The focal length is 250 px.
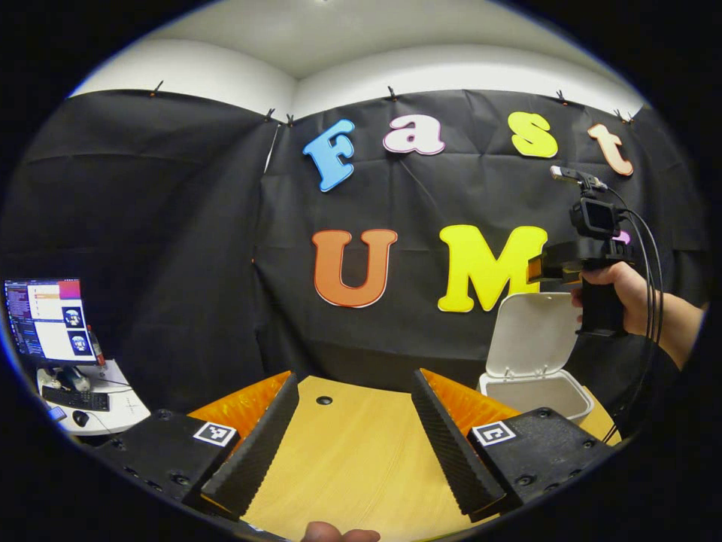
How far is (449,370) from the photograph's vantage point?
655 millimetres

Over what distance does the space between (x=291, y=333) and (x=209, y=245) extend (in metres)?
0.469

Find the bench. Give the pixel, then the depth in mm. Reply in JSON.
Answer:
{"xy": [348, 458], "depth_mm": 388}

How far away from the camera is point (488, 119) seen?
24.75 inches

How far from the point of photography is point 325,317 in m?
0.802

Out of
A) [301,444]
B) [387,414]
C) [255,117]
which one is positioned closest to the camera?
[301,444]

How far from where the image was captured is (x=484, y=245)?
0.658 metres

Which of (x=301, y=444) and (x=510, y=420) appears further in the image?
(x=301, y=444)

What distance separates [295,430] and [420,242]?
720 mm

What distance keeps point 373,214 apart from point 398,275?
0.825ft

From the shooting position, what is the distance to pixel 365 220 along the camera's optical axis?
798 mm

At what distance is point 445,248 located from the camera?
0.700 metres

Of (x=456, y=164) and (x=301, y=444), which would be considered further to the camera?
(x=456, y=164)

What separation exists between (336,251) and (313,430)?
0.637 metres

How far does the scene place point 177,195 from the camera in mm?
586

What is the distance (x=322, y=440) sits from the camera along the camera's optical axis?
451 millimetres

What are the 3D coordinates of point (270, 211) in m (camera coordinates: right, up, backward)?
(-0.348, 0.259, -0.857)

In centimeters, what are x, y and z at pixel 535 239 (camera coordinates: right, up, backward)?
(53.7, 11.5, -59.4)
